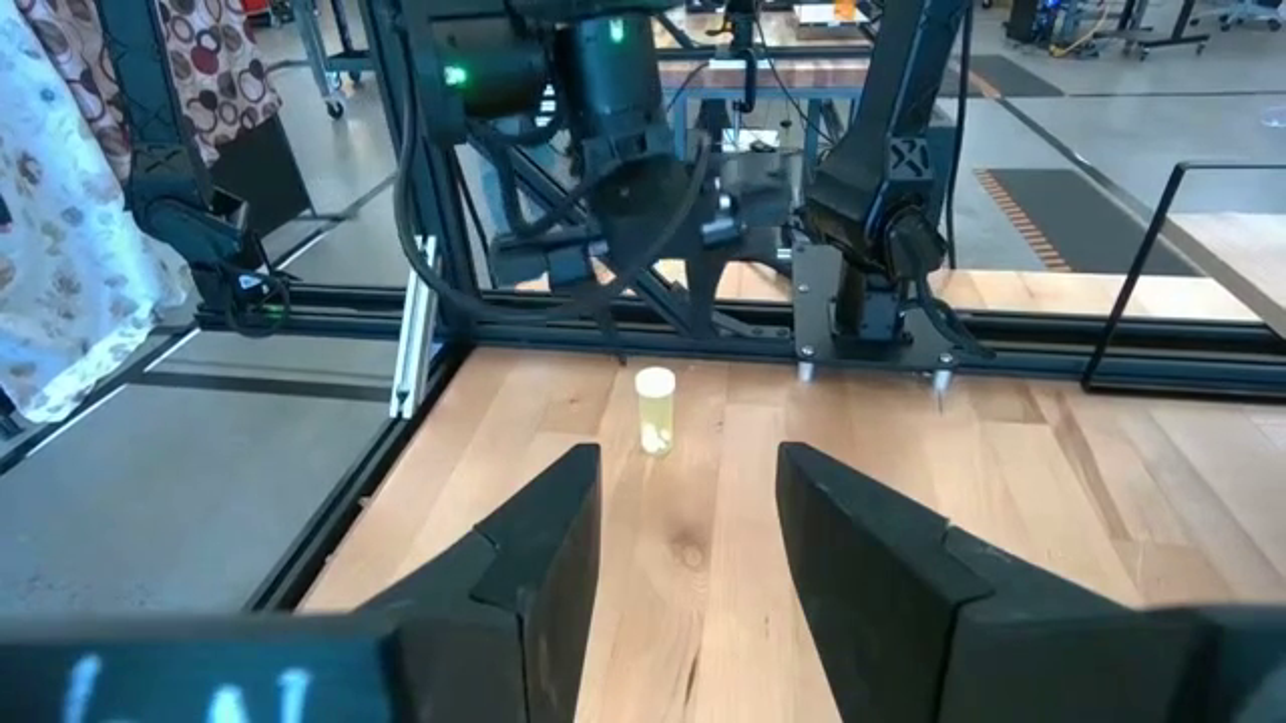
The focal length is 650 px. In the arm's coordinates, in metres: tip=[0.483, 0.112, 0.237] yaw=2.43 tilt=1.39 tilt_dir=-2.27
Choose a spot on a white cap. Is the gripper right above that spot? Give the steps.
White cap: at (654, 380)
Spot straight below the gripper: below the picture
Gap right in the picture ≈ -0.012 m
Gap up in the picture ≈ 0.301 m
Picture right, in the arm's axes = (cos(yaw), sin(yaw)) = (cos(2.43), sin(2.43)) = (-0.757, 0.653)
Picture up, in the arm's axes = (-sin(yaw), cos(yaw)) = (-0.653, -0.757)
Move = gap right × picture right + gap up × picture up = -0.012 × (-0.757, 0.653) + 0.301 × (-0.653, -0.757) = (-0.187, -0.236) m
Target = tip + move = (0.483, 0.112) + (-0.187, -0.236) = (0.296, -0.124) m
Distance to move = √((-0.187)² + (-0.236)²) = 0.301 m
Lined up (within 0.02 m)? 0.301 ≥ 0.02, so no
